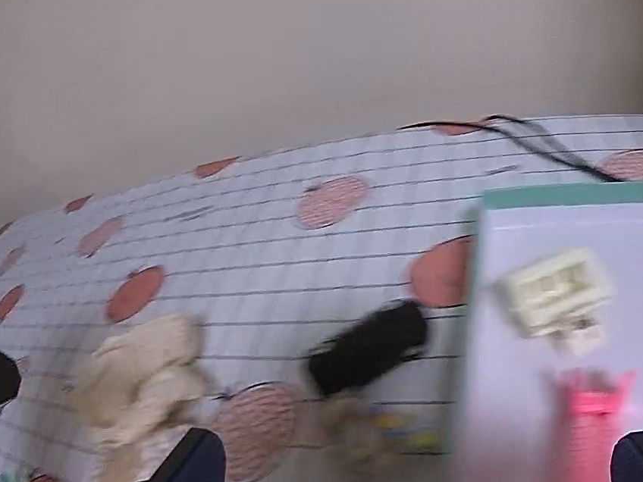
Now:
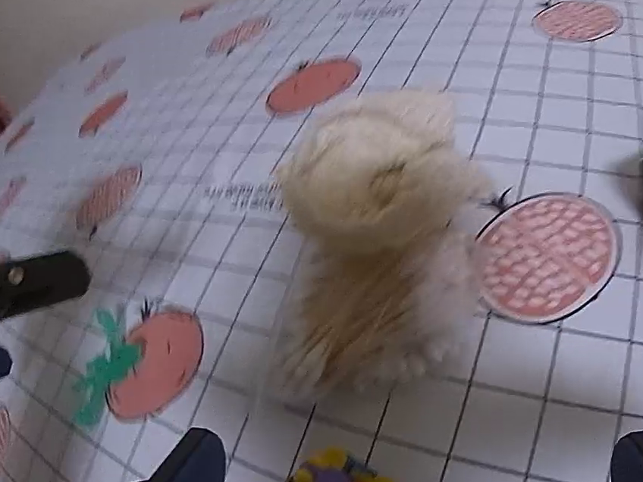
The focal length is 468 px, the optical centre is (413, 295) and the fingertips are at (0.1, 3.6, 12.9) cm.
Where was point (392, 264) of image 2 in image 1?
[134, 453]
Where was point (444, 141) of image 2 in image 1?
[174, 359]
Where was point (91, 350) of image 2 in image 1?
out of view
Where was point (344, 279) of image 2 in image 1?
[114, 462]
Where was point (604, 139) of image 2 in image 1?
[314, 326]
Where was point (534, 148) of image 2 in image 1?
[259, 344]
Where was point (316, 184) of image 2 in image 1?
[94, 399]
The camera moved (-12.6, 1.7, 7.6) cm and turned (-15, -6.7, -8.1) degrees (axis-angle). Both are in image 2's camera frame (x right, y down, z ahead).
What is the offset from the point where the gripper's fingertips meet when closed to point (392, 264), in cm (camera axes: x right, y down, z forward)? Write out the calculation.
In image 1: (134, 453)
Lens distortion: too large to triangulate
Depth: about 16.7 cm
Right of the camera = (x - centre x) * depth / focal length = (392 - 413) * 16.7 / 468 = -0.7 cm
Down from the camera = (y - centre y) * depth / focal length = (264 - 295) * 16.7 / 468 = -1.1 cm
From the fingertips = (right, down, depth) - fingertips = (-0.7, -1.1, 16.7) - (0.1, 3.6, 12.9) = (-0.8, -4.7, 3.8) cm
Between the fingers? no
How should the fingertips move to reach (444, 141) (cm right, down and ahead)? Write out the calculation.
In image 1: (174, 359)
Lens distortion: too large to triangulate
Depth: about 19.4 cm
Right of the camera: about 1.3 cm
Down from the camera: about -6.7 cm
From the fingertips = (right, down, depth) - fingertips = (1.3, -6.7, 19.4) - (0.1, 3.6, 12.9) = (1.2, -10.3, 6.5) cm
Between the fingers? no
